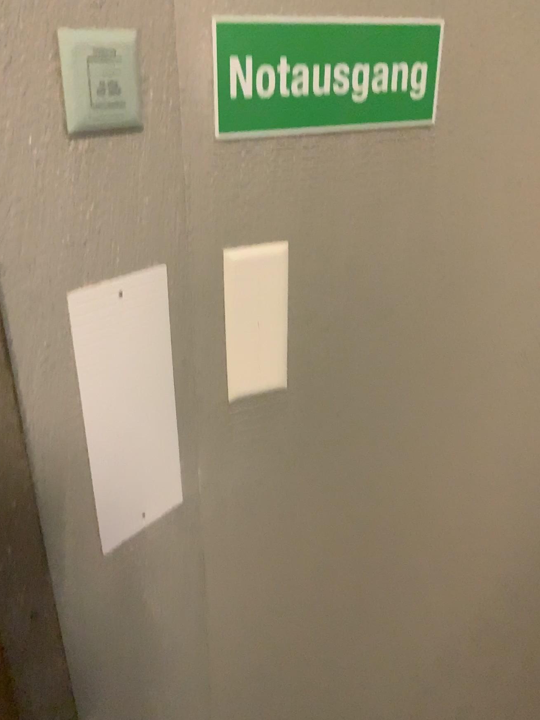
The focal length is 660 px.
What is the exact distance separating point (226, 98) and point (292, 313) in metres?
0.28

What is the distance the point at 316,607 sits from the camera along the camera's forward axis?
1151 millimetres

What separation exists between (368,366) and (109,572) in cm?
45

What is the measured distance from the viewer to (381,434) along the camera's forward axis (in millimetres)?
1036

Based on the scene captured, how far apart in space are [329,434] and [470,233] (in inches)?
14.0

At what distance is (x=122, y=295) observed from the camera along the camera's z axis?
0.70 metres

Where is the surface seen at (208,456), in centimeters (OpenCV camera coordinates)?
(-8, 13, 90)

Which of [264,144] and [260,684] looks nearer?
[264,144]

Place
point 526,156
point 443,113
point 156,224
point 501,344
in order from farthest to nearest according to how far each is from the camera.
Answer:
point 501,344 → point 526,156 → point 443,113 → point 156,224

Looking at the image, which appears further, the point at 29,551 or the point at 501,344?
the point at 501,344

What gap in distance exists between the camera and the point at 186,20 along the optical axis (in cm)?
65

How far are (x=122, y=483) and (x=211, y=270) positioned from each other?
278 mm

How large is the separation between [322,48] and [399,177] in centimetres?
21

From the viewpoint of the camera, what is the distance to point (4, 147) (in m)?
0.55

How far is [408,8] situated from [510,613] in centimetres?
120

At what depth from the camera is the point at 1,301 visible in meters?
0.59

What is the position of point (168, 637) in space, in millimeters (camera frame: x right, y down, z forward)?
(-149, 407, 972)

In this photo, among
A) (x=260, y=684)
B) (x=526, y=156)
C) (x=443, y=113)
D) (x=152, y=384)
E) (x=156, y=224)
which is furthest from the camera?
(x=260, y=684)

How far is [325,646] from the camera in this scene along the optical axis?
1.20m

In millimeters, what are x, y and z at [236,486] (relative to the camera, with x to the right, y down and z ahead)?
(-48, 180, 939)

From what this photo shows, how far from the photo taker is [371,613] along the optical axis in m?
1.23

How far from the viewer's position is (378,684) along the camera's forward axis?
134cm

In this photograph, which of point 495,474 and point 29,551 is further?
point 495,474
